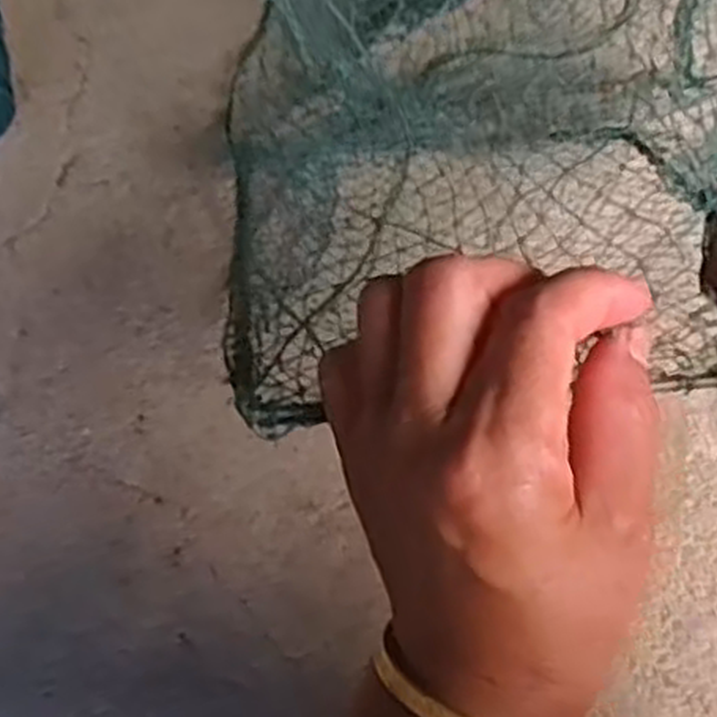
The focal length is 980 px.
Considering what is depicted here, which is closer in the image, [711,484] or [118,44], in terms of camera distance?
[711,484]

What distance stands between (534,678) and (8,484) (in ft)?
1.068

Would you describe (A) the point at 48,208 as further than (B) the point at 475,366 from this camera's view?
Yes

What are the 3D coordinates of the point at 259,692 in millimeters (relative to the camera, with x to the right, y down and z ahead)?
(-46, 153, 449)

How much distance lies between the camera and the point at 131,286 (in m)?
0.500

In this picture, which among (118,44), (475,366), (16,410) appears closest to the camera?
(475,366)

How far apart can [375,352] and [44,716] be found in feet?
0.980

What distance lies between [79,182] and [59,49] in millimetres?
79

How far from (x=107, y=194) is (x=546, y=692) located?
1.219ft

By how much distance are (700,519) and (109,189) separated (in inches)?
13.50

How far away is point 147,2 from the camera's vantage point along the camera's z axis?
0.545 meters

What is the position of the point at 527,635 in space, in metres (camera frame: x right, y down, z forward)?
(0.039, 0.064, 0.226)

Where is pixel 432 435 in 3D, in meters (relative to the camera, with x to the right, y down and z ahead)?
(0.017, 0.018, 0.228)

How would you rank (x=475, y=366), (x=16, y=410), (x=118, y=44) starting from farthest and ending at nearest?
1. (x=118, y=44)
2. (x=16, y=410)
3. (x=475, y=366)

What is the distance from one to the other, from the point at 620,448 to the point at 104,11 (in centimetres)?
42.3

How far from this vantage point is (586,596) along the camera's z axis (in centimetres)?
22.8

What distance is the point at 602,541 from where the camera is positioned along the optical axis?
0.758 ft

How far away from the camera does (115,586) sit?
0.463 m

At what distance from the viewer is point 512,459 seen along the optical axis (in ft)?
0.715

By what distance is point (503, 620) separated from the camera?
22.6 centimetres

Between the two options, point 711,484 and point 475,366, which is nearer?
point 475,366

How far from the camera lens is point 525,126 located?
20.29 inches

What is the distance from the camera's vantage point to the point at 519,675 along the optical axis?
22.9 centimetres
